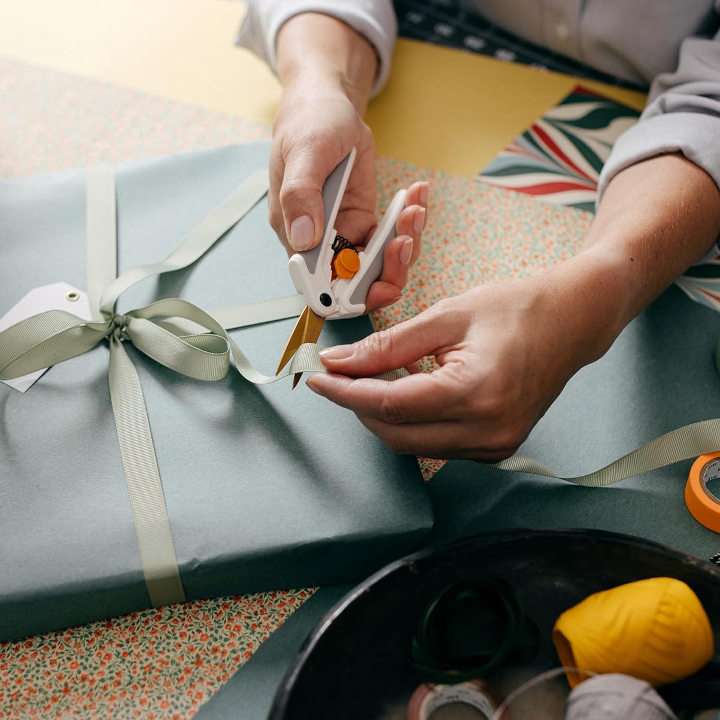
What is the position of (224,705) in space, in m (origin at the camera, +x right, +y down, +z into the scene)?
(-0.09, 0.22, 0.57)

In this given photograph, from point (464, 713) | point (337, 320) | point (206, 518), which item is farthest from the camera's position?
point (337, 320)

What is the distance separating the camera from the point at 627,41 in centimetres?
90

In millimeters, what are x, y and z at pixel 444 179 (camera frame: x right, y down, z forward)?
(87, -186, 890)

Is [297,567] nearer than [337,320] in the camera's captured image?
Yes

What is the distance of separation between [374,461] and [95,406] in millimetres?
218

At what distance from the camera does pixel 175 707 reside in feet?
1.87

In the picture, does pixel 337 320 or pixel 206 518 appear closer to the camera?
pixel 206 518

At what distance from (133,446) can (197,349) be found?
0.09 meters

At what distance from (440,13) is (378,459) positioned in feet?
2.26

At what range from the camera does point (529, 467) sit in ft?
2.08

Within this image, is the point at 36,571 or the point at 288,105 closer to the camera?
the point at 36,571

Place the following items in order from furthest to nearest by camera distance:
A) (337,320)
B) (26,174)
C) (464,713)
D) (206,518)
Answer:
(26,174)
(337,320)
(206,518)
(464,713)

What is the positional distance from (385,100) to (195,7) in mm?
303

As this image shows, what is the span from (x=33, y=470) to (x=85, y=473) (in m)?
0.04

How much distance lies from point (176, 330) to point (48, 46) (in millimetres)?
541

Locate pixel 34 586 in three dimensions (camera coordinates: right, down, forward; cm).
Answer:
(-21, 15, 57)

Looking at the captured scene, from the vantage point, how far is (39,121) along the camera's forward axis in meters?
0.96

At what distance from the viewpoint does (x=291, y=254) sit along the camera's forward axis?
0.75 m

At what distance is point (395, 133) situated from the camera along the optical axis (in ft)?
3.09

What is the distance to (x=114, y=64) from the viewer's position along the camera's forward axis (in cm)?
103

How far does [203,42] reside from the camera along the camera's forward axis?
1052mm

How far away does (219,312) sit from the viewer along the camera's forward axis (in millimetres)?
726
